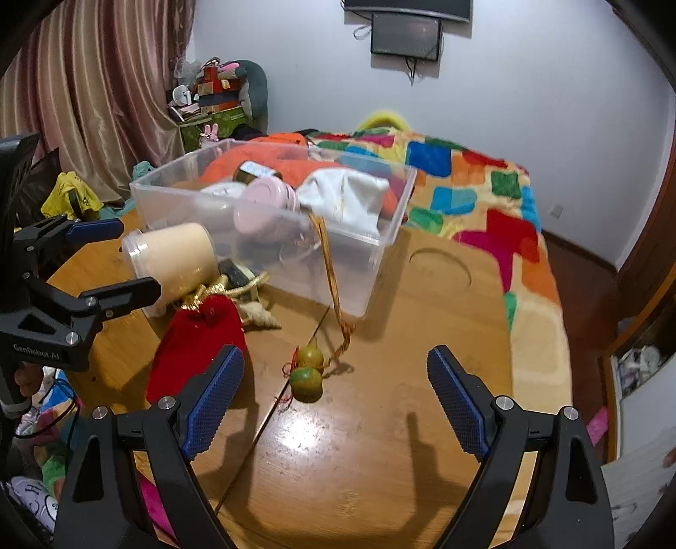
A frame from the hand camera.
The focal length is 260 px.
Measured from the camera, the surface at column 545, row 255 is 46.1 cm away.
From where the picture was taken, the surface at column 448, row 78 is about 107.7 cm away.
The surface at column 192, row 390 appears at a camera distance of 7.3 cm.
